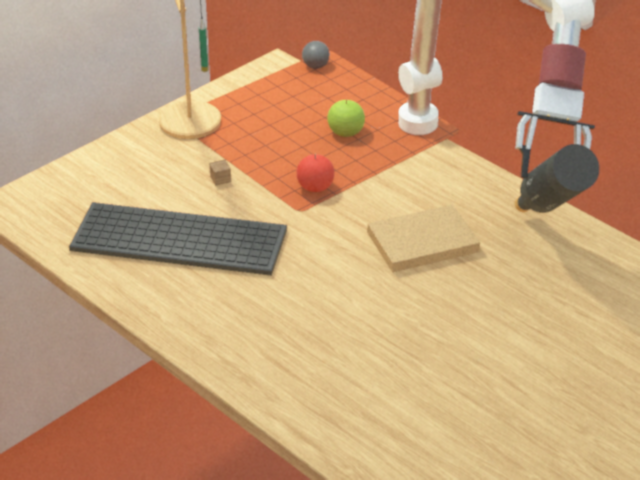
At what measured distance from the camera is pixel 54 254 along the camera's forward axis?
253.9cm

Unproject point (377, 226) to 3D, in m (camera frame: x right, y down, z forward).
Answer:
(0.100, -0.023, 2.563)

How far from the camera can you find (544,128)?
4.437 metres

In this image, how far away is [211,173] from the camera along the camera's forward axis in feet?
8.860

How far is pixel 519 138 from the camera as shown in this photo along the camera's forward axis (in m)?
2.460

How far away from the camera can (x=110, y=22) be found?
3.036 m

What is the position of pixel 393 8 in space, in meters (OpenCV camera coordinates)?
(0.250, -0.787, 5.009)

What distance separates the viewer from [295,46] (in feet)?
15.795

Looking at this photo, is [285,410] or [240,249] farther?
[240,249]

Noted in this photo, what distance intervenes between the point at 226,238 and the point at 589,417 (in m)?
0.706

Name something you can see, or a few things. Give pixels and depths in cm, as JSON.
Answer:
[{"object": "ball", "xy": [315, 54], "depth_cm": 297.0}, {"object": "marker", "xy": [203, 46], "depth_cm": 258.1}]

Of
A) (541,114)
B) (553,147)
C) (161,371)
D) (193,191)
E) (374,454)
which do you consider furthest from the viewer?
(553,147)

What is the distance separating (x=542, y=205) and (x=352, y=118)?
486 mm

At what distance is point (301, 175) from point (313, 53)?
1.367 feet

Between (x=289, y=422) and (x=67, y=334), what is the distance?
1.271 m

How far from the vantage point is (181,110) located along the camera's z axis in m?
2.865

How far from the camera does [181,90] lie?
3.281 m

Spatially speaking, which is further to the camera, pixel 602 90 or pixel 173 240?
pixel 602 90
